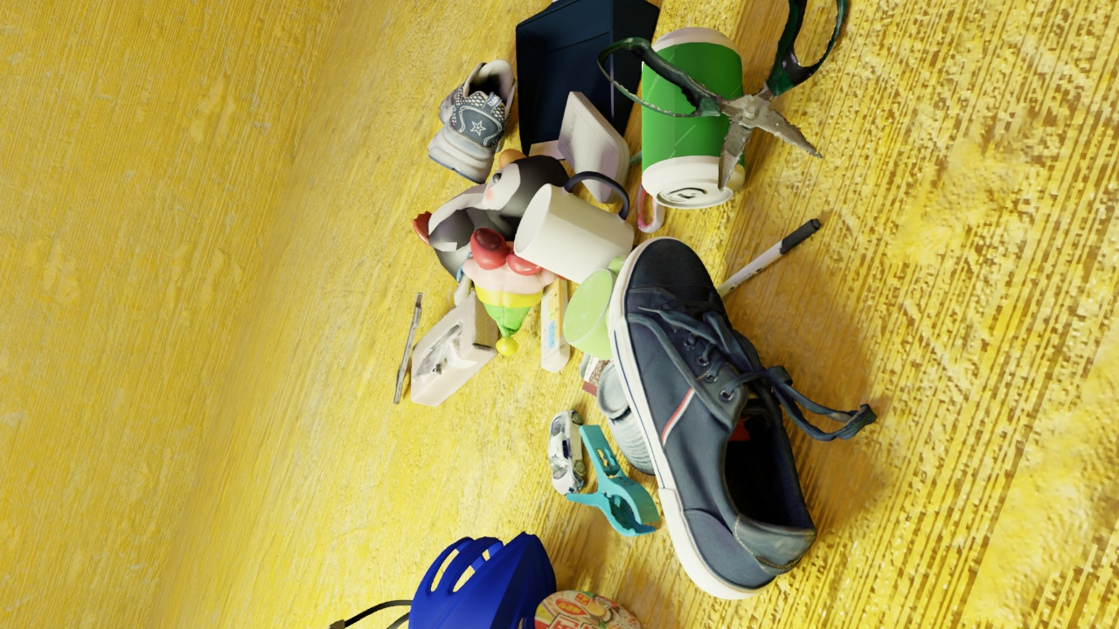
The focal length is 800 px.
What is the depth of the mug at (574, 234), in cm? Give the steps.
Endpoints: (515, 235), (634, 235)
Real size ≈ 12.0 cm
Size in the image = 634 − 515 = 119 px
Distance from the camera = focal length × real size / size in the image = 800 × 12.0 / 119 = 80.7 cm
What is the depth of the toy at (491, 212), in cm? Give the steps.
Endpoints: (434, 252), (559, 161)
Real size ≈ 18.5 cm
Size in the image = √((559 − 434)² + (252 − 161)²) = 155 px
Distance from the camera = focal length × real size / size in the image = 800 × 18.5 / 155 = 95.5 cm
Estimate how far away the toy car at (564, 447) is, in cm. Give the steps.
Endpoints: (563, 410), (569, 493)
Real size ≈ 8.3 cm
Size in the image = √((569 − 563)² + (493 − 410)²) = 83 px
Distance from the camera = focal length × real size / size in the image = 800 × 8.3 / 83 = 80.0 cm
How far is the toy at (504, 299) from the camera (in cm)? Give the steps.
Endpoints: (546, 270), (498, 352)
Real size ≈ 10.9 cm
Size in the image = √((546 − 498)² + (352 − 270)²) = 95 px
Distance from the camera = focal length × real size / size in the image = 800 × 10.9 / 95 = 91.8 cm
